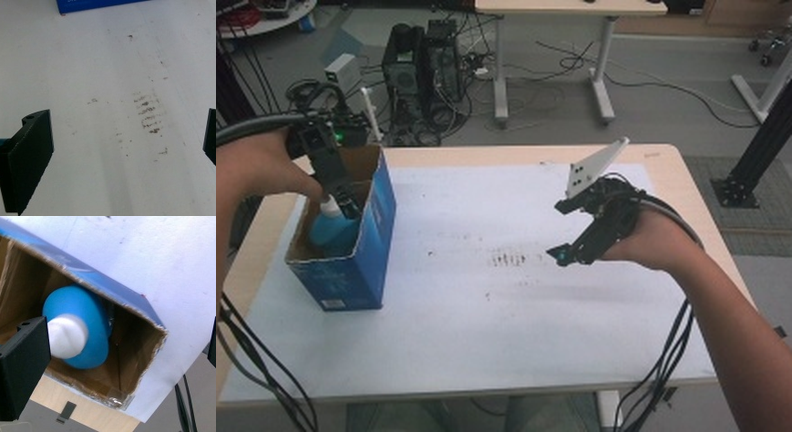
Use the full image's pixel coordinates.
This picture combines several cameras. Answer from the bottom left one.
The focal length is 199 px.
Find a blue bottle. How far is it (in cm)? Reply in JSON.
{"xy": [81, 326], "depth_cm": 14.8}
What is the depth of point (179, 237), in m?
0.303
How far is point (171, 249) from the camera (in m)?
0.308
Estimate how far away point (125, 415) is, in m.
0.414
